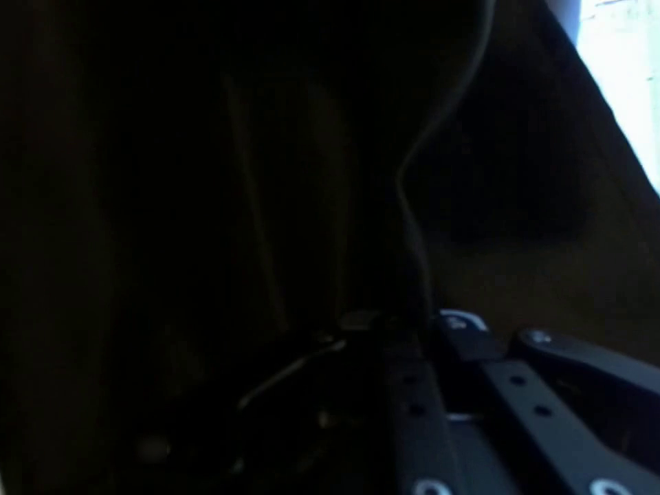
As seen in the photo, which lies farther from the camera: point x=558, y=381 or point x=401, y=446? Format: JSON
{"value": "point x=558, y=381"}

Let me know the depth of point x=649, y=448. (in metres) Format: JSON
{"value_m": 0.103}

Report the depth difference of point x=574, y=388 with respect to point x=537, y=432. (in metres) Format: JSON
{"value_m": 0.030}

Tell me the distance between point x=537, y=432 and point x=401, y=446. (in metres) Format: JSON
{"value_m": 0.024}

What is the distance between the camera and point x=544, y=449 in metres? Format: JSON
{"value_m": 0.078}

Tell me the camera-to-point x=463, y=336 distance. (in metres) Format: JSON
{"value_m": 0.124}

